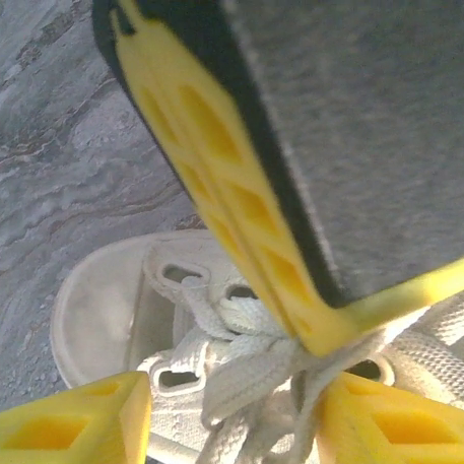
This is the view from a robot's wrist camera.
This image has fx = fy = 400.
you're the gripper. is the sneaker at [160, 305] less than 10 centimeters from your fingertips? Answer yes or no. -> yes
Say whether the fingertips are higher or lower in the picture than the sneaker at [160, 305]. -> lower
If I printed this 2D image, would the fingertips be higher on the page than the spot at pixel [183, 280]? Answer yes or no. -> no
